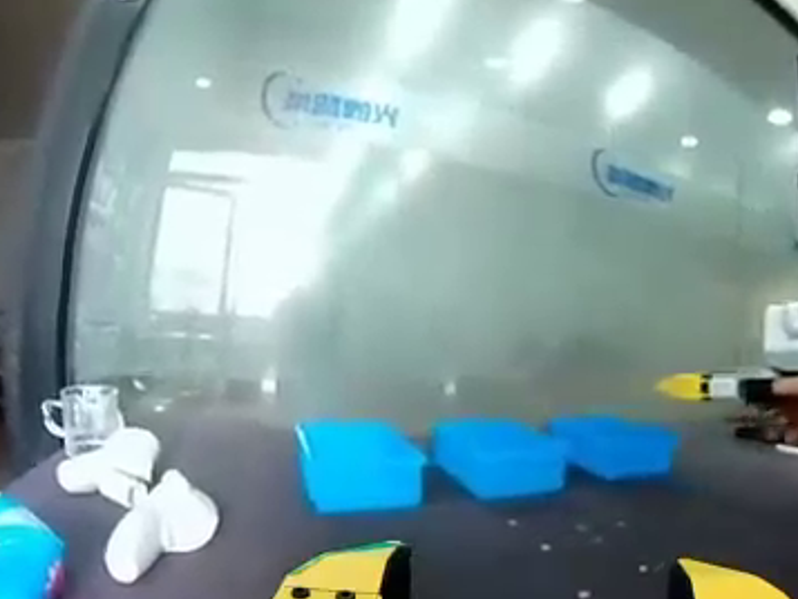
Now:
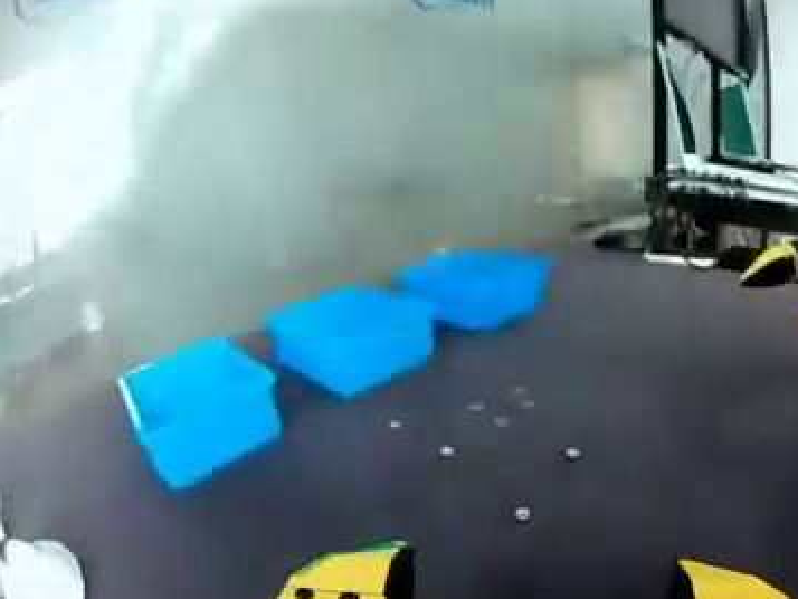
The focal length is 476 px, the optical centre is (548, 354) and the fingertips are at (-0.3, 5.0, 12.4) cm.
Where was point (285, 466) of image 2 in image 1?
[414, 525]
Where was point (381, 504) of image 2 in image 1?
[479, 570]
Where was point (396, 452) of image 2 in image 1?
[506, 540]
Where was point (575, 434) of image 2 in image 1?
[655, 556]
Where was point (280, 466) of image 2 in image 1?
[410, 524]
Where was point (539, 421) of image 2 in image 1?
[629, 544]
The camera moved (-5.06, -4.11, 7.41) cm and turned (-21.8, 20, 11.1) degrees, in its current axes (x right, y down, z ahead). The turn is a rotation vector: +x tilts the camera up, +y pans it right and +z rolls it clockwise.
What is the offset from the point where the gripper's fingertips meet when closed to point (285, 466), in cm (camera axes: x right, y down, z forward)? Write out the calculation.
Match in image 1: (414, 525)
Lens distortion: noticeable, but triangulation still works here
With the camera's turn undone = (414, 525) rotated by (21.8, -20, -11.1) degrees = (248, 389)
Disparity in y = 389 - 466 = -77 px
Pixels from centre = 389 - 354 = 35 px
Depth = (focal length * move down - pixels from centre * move ahead) / disparity = (476 * (-4.11) - 35 * 7.41) / (-77) = (-1956.36 - 259.35) / (-77) = -2215.71 / (-77) = 28.8 cm
Right of the camera ≈ -18.3 cm
Down from the camera ≈ 7.7 cm
From the fingertips = (right, down, depth) - fingertips = (-18.3, 7.7, 28.8) - (-0.3, 5.0, 12.4) = (-18.0, 2.7, 16.4) cm
Between the fingers? no
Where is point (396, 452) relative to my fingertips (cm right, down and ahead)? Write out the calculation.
Match in image 1: (506, 540)
Lens distortion: too large to triangulate
Depth ≈ 31.5 cm
Right of the camera ≈ -10.6 cm
Down from the camera ≈ 6.8 cm
From the fingertips = (right, down, depth) - fingertips = (-10.6, 6.8, 31.5) - (-0.3, 5.0, 12.4) = (-10.3, 1.8, 19.1) cm
Between the fingers? no
